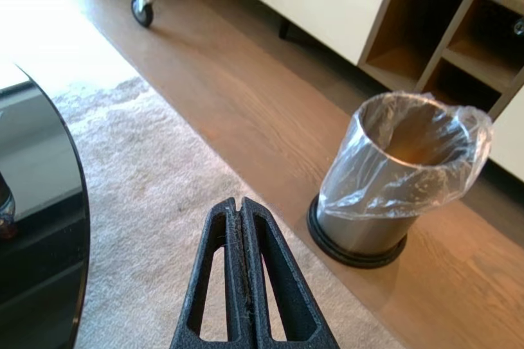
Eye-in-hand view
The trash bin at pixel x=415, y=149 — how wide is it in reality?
19.5 centimeters
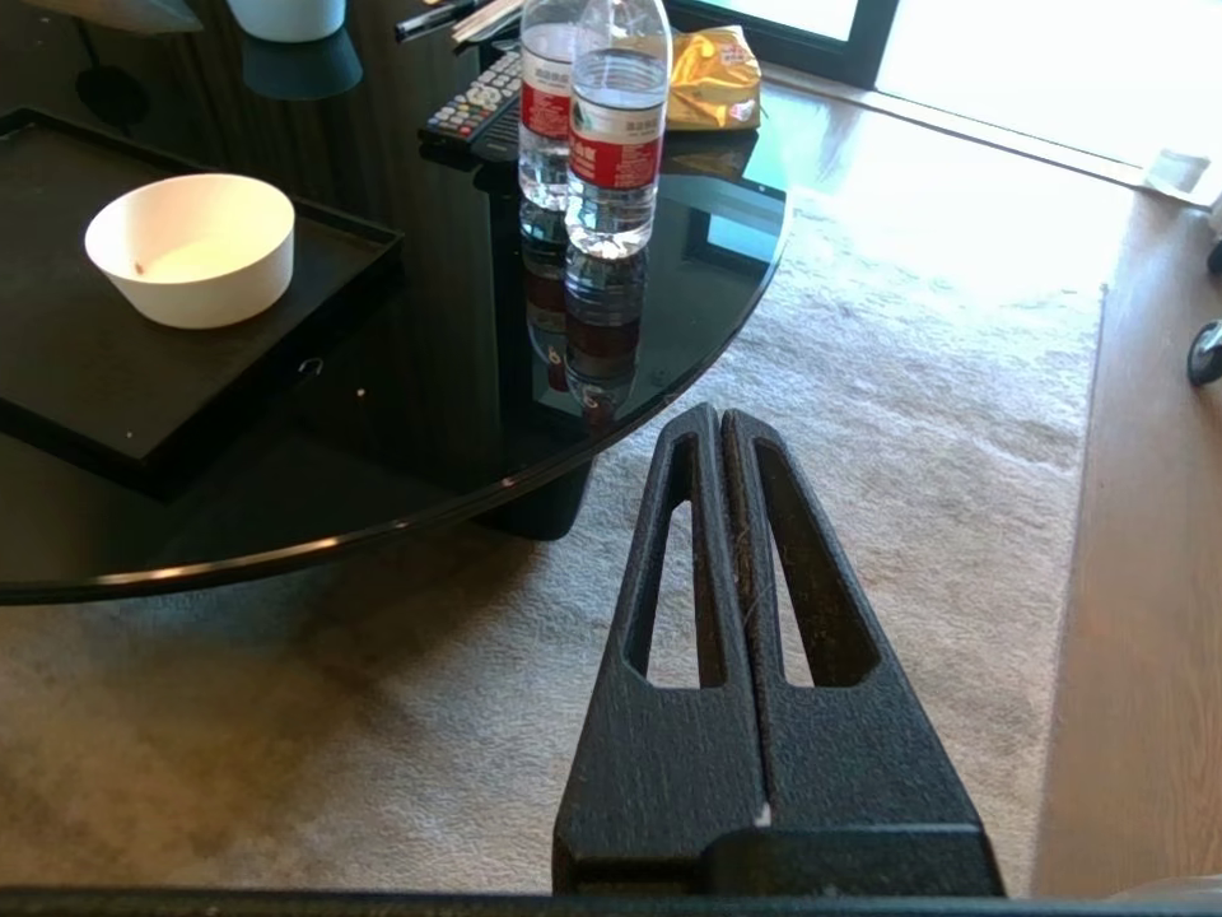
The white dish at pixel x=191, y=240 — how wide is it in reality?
12.2 centimeters
